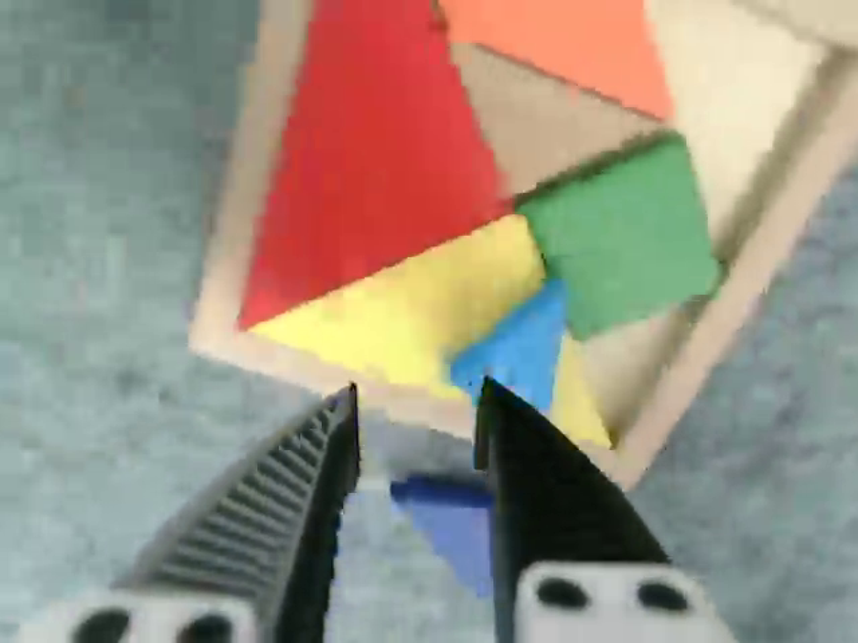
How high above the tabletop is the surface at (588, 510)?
The surface at (588, 510) is 6.6 cm above the tabletop.
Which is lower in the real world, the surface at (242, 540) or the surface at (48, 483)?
The one that's lower is the surface at (48, 483).
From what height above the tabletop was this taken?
The lens's height over the tabletop is 13.8 cm.
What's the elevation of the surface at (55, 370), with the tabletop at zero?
The surface at (55, 370) is 0.0 cm above the tabletop.
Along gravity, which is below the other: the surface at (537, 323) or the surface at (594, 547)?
Of the surface at (537, 323) and the surface at (594, 547), the surface at (537, 323) is lower.
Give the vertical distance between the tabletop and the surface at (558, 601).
Measured up from the tabletop, the surface at (558, 601) is at 8.4 cm.
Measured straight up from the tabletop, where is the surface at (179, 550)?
The surface at (179, 550) is 7.5 cm above the tabletop.
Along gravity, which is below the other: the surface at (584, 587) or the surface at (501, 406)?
Of the surface at (584, 587) and the surface at (501, 406), the surface at (501, 406) is lower.
